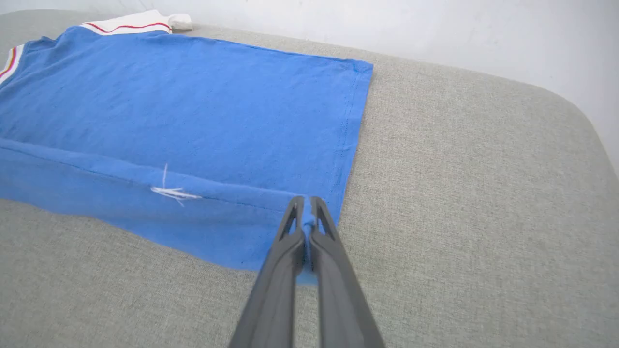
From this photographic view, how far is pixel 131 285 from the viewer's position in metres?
0.172

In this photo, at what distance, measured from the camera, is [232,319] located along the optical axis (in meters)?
0.162

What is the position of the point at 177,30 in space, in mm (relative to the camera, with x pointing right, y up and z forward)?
(-200, 243, 350)

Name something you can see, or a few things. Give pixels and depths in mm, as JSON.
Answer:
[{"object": "garment", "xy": [193, 112], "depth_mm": 250}]

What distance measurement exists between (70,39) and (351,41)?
0.433 metres

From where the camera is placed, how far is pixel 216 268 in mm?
177

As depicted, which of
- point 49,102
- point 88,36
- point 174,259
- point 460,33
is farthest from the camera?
point 460,33

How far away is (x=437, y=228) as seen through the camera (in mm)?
194

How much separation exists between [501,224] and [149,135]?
1.094ft

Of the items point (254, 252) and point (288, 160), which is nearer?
point (254, 252)

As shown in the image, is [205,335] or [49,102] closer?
[205,335]

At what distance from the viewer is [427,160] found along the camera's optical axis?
22.9 cm

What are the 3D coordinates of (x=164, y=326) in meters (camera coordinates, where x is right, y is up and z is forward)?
(-0.100, -0.092, 0.160)

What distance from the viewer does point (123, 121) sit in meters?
0.243

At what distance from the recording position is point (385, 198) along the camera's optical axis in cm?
20.7

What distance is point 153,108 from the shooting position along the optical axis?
252 mm

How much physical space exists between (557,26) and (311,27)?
385 mm

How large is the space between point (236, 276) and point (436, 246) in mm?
156
